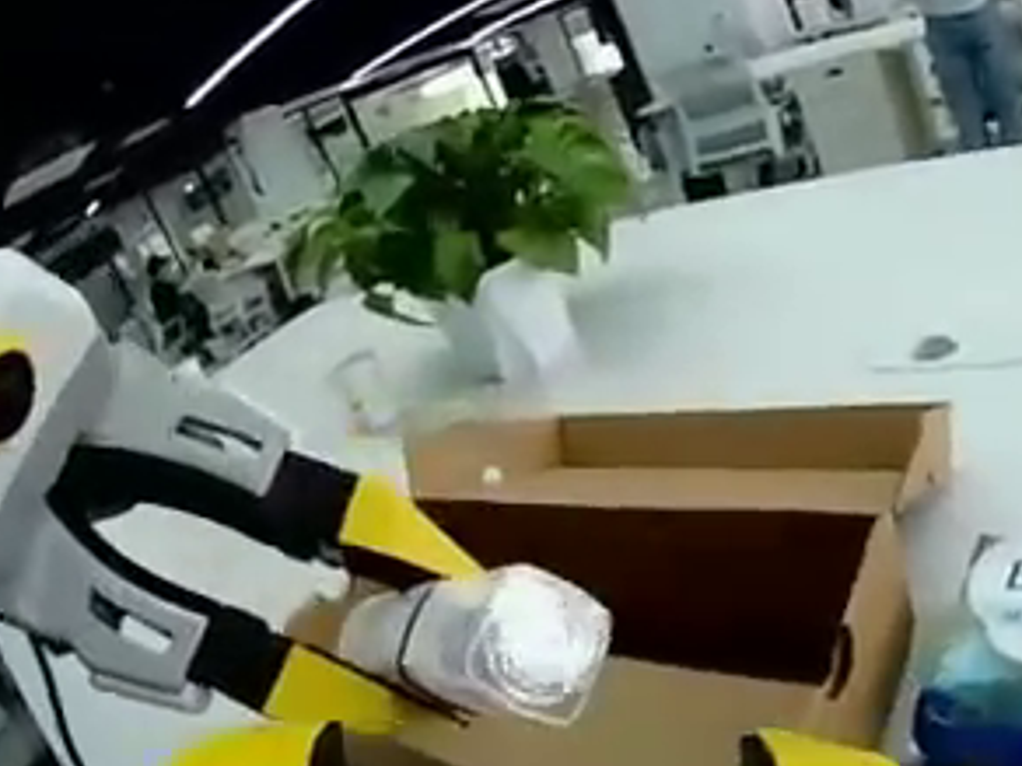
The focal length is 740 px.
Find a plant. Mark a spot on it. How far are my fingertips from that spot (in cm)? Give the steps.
Where the fingertips would meet: pixel (606, 693), depth ≈ 12.8 cm
Plant: pixel (474, 190), depth ≈ 71.6 cm
Forward = object depth - fingertip depth = 71.6 - 12.8 = 58.8 cm
Right of the fingertips ≈ -8.2 cm
Down from the fingertips ≈ -25.5 cm
Distance = √(forward² + right² + down²) = √(58.8² + (-8.2)² + (-25.5)²) = 64.6 cm
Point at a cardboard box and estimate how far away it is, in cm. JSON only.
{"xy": [736, 547], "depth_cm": 31.9}
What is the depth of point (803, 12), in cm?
462.2
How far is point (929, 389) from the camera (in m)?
0.48
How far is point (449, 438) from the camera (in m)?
0.49
